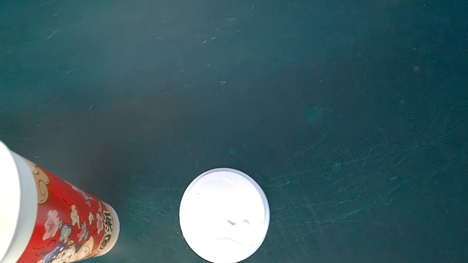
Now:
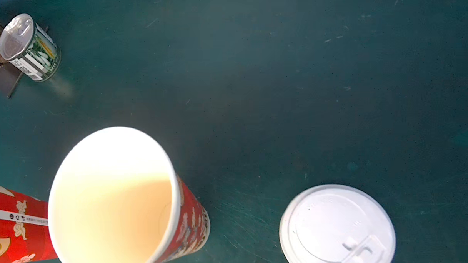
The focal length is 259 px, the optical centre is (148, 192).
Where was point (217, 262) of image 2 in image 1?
[128, 258]
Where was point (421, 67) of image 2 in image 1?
[275, 59]
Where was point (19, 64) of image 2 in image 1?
out of view
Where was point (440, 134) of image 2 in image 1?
[294, 115]
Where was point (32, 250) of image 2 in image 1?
out of view
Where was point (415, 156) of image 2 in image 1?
[278, 135]
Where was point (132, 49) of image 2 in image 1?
[34, 62]
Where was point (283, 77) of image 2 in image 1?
[170, 77]
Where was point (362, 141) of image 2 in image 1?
[238, 127]
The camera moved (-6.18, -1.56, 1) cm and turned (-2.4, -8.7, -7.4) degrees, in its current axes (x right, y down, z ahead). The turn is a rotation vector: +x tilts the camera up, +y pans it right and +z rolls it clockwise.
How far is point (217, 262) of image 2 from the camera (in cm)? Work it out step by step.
Same point in image 1: (128, 258)
Lens distortion: small
Without the rotation = (128, 258) rotated by (2.4, 8.7, 7.4) degrees = (160, 246)
Disparity in x = 160 - 217 = -57 px
Pixels from centre = 160 - 148 = 12 px
Depth = (focal length * move right - pixels from centre * move ahead) / disparity = (259 * (-6.18) - 12 * 1) / (-57) = (-1600.62 - 12) / (-57) = -1612.62 / (-57) = 28.3 cm
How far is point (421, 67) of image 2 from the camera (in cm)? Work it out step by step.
Same point in image 1: (275, 59)
Lens distortion: small, but non-square pixels can throw off triangulation
Depth: about 25.0 cm
